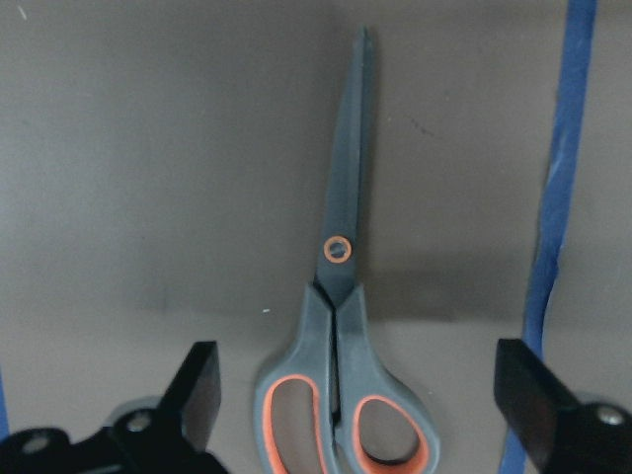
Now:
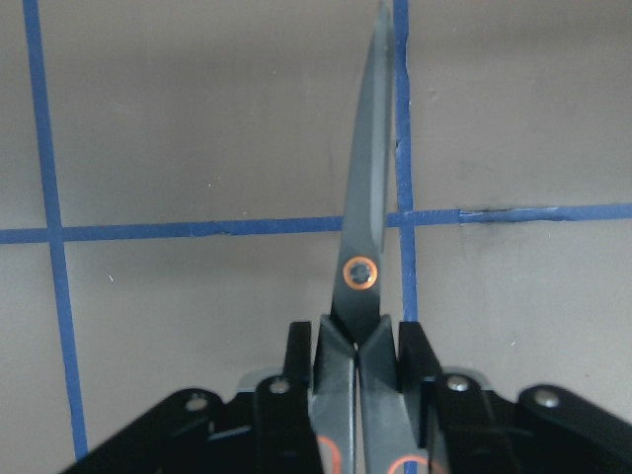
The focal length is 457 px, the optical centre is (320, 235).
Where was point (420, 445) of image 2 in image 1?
on the gripper
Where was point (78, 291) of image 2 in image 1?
out of view
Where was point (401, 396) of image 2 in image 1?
moved
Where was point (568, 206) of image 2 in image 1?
out of view
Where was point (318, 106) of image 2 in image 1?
out of view
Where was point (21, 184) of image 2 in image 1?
out of view
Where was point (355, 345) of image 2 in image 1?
moved
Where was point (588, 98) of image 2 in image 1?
out of view
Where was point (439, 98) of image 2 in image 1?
out of view
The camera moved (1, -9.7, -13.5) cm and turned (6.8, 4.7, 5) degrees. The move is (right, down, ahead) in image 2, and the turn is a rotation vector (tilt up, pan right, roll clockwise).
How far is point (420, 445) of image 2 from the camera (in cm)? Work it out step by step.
Match in image 1: it moves with the camera, so can't triangulate
Estimated depth ≈ 11.5 cm
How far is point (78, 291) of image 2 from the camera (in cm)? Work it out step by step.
Match in image 1: out of view, so can't triangulate
Estimated depth ≈ 32.2 cm
